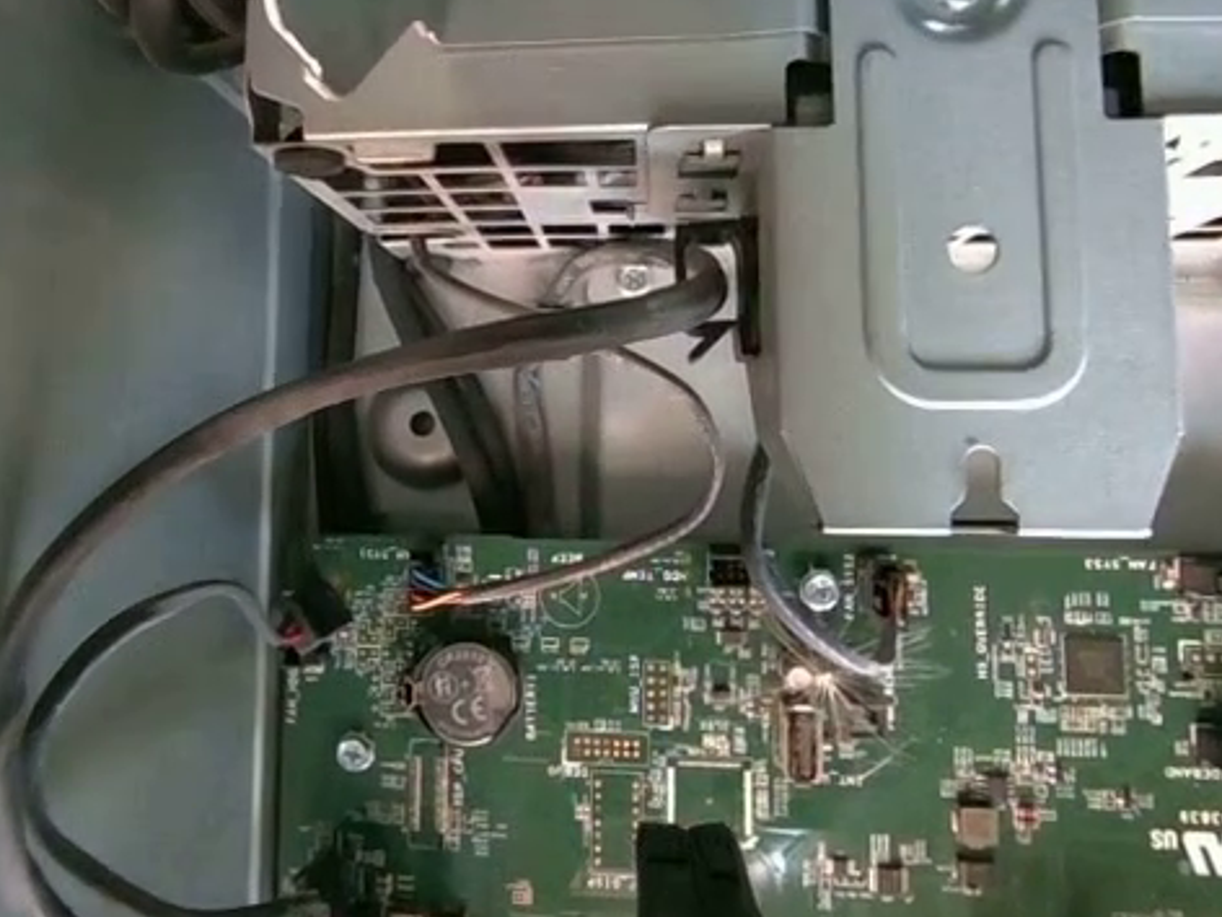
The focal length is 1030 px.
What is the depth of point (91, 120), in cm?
15.0
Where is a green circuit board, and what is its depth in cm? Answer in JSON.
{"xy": [1101, 760], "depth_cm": 19.6}
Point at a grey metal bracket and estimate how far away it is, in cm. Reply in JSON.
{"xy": [969, 369], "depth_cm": 12.7}
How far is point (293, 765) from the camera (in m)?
0.214
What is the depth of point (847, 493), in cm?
12.8
